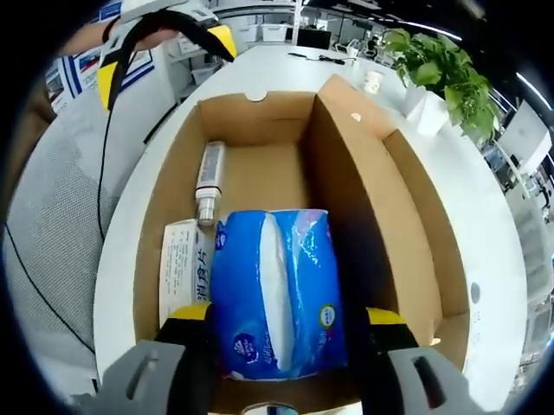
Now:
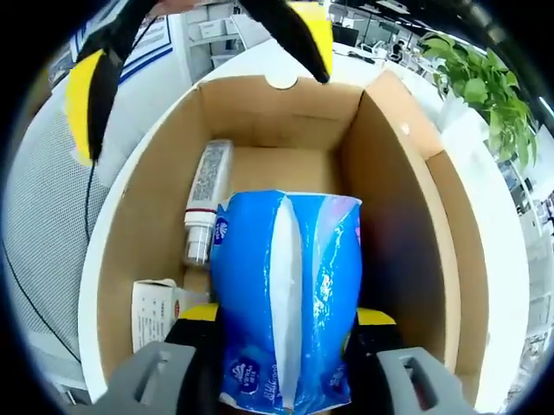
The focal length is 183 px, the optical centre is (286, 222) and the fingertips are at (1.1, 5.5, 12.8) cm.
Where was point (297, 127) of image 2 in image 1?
[271, 128]
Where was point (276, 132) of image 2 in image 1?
[256, 133]
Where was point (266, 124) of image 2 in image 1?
[248, 128]
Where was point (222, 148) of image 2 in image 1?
[218, 147]
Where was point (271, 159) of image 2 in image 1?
[255, 154]
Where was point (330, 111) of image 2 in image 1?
[293, 114]
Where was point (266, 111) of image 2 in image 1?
[247, 119]
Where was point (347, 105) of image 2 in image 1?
[305, 107]
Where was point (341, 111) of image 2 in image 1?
[302, 112]
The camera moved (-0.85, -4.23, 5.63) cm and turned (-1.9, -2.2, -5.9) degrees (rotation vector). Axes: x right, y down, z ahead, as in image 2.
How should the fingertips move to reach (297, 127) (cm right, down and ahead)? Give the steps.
In image 1: (271, 128)
Lens distortion: small
Without the rotation = (271, 128) rotated by (1.9, 2.2, 5.9) degrees = (288, 120)
Shift in x = 288 - 297 = -9 px, too small to triangulate
Depth by eye ≈ 16.5 cm
Right of the camera ≈ 1.1 cm
Down from the camera ≈ -9.5 cm
From the fingertips = (right, down, depth) - fingertips = (1.1, -9.5, 16.5) - (1.1, 5.5, 12.8) = (0.0, -15.0, 3.7) cm
Would closing now pinch that exact spot? no
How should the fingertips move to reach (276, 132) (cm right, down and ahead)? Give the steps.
In image 1: (256, 133)
Lens distortion: small
Without the rotation = (256, 133) rotated by (1.9, 2.2, 5.9) degrees = (272, 124)
Shift in y = 124 - 132 = -8 px, too small to triangulate
Depth by eye ≈ 17.2 cm
Right of the camera ≈ -1.0 cm
Down from the camera ≈ -9.3 cm
From the fingertips = (right, down, depth) - fingertips = (-1.0, -9.3, 17.2) - (1.1, 5.5, 12.8) = (-2.1, -14.8, 4.4) cm
Would closing now pinch that exact spot? no
